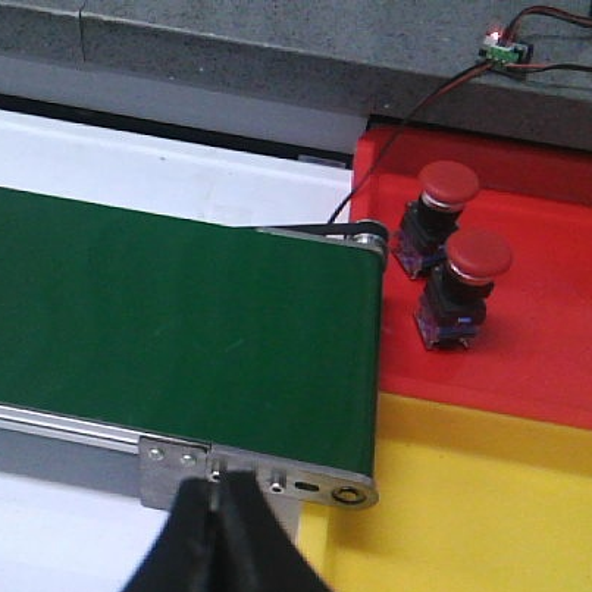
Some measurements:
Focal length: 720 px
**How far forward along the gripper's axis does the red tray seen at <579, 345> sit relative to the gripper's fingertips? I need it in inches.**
13.8 in

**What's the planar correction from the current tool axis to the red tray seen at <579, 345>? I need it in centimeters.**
right: 23.7 cm / down: 10.3 cm

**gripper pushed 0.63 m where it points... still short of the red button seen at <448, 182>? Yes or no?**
no

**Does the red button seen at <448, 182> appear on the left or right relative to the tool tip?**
right

